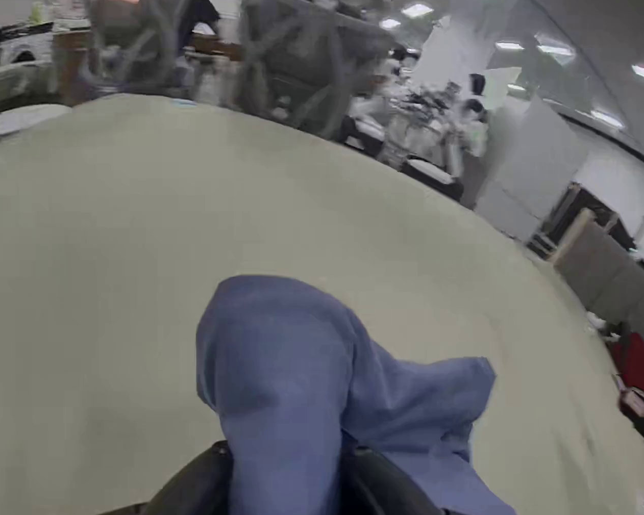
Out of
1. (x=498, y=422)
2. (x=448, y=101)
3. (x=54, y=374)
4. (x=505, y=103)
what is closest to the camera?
(x=54, y=374)

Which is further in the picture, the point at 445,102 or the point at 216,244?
the point at 445,102

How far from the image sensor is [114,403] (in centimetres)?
12.6

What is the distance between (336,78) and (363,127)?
273.5cm

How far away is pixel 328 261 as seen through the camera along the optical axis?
12.97 inches

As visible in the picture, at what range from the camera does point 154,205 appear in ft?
0.966

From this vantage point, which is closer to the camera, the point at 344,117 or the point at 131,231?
the point at 131,231

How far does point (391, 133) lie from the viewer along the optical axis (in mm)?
3661

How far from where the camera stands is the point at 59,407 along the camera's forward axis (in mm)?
106

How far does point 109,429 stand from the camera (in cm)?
11.3

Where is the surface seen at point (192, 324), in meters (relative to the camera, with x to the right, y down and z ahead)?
(-0.095, 0.047, 0.195)

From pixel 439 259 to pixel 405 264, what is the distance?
0.108 metres

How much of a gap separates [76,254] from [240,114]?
2.459 ft

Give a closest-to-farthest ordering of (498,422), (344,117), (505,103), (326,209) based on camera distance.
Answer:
1. (498,422)
2. (326,209)
3. (344,117)
4. (505,103)

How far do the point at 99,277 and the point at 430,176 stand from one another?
3132 mm

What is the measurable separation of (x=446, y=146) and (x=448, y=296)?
3.371 meters

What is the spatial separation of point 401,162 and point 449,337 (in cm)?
374.4

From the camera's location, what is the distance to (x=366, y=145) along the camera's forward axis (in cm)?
359.1

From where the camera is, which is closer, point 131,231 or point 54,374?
point 54,374

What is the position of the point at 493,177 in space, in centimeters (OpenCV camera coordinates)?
(202.3, -101.8, 304.7)

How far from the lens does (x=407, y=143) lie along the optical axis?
3.880m

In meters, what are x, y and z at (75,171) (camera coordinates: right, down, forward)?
(-0.330, -0.137, 0.296)

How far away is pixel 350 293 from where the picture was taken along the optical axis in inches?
11.76
